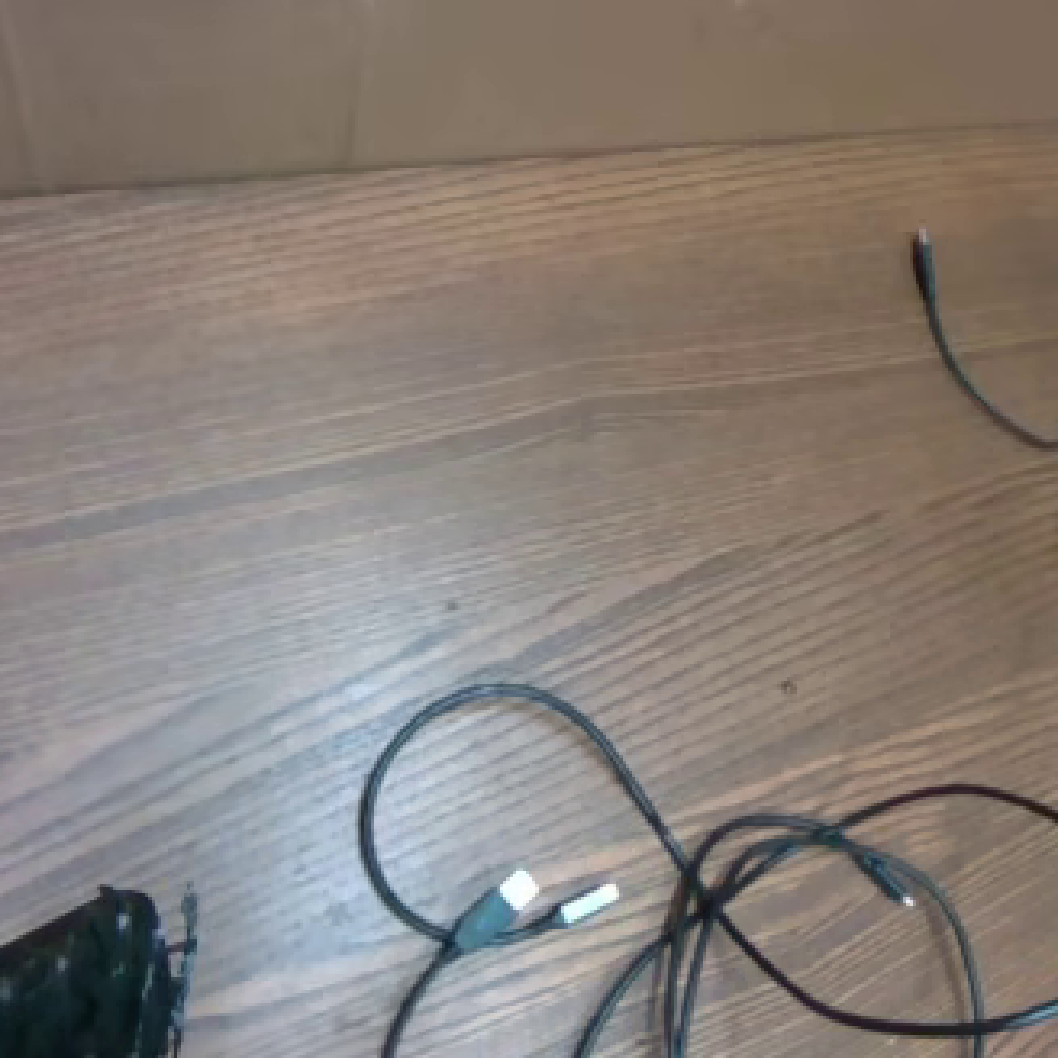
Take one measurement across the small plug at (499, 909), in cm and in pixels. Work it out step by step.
Real span ≈ 4.5 cm
Opposite edges: (450, 947), (535, 883)
Span in the image = √((535 − 450)² + (947 − 883)²) = 106 px
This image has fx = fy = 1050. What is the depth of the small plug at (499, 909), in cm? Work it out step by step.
Depth = focal length × real span / span in the image = 1050 × 4.5 / 106 = 44.6 cm
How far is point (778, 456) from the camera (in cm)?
60.0
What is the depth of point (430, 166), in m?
0.573
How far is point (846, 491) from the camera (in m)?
0.610
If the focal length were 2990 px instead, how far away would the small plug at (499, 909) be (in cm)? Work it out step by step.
Depth = focal length × real span / span in the image = 2990 × 4.5 / 106 = 126.9 cm
